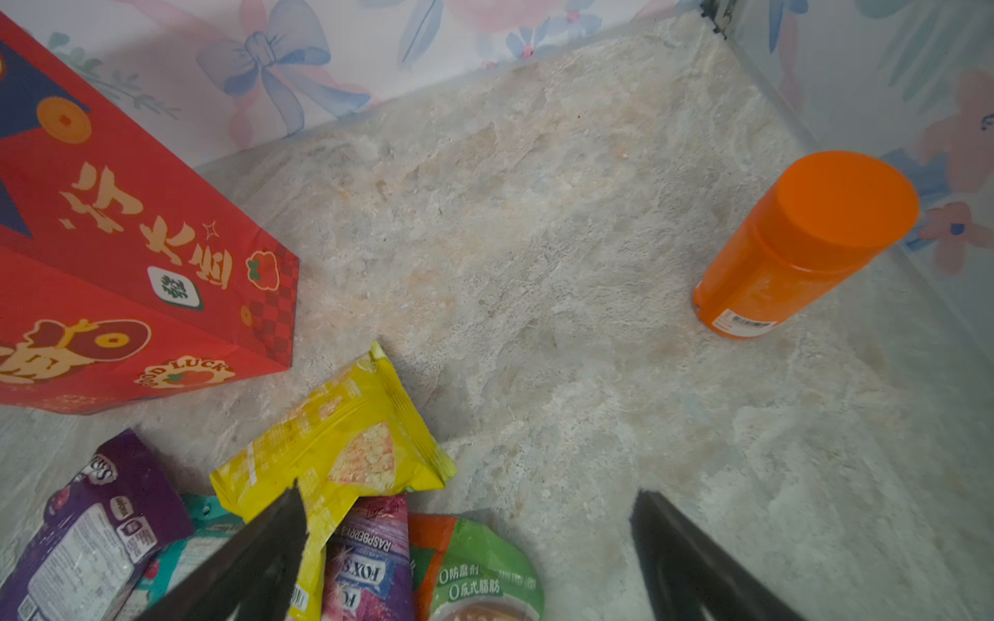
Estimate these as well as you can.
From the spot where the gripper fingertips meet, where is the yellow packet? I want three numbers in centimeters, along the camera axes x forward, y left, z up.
11.3, 7.3, -2.5
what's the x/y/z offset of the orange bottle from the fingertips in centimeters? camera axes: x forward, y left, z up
6.7, -15.3, 7.6
